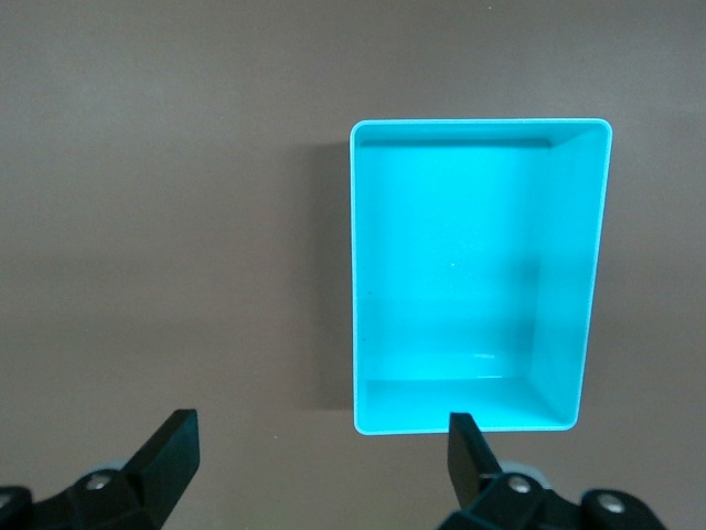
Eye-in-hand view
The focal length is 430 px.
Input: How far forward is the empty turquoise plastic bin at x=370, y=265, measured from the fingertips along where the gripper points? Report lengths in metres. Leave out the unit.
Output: 0.350
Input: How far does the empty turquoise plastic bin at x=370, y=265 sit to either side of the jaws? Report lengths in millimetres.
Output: 31 to the right
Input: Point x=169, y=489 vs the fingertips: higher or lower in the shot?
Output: lower
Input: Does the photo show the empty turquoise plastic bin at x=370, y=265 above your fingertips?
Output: yes
